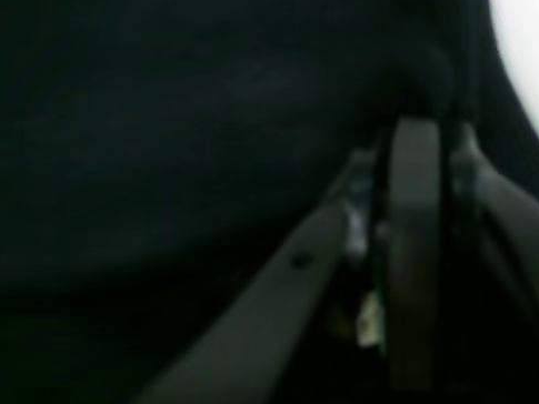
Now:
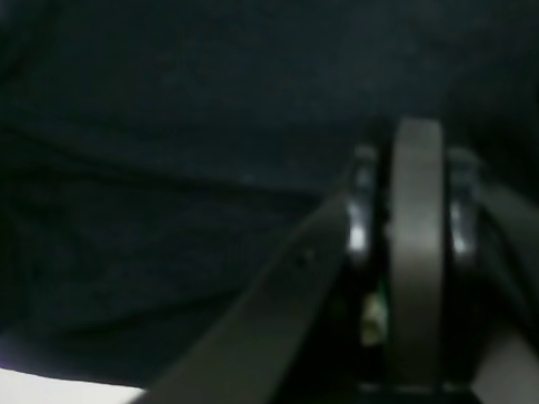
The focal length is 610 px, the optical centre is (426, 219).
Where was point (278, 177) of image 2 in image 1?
out of view
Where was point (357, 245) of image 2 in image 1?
on the gripper
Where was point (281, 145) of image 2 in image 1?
out of view
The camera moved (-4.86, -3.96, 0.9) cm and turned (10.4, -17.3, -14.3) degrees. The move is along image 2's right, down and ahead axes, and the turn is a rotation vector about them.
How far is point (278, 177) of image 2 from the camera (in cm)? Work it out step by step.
In image 1: out of view, so can't triangulate
Depth by eye ≈ 18.6 cm
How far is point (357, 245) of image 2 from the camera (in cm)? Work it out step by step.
In image 1: it moves with the camera, so can't triangulate
Depth by eye ≈ 9.2 cm
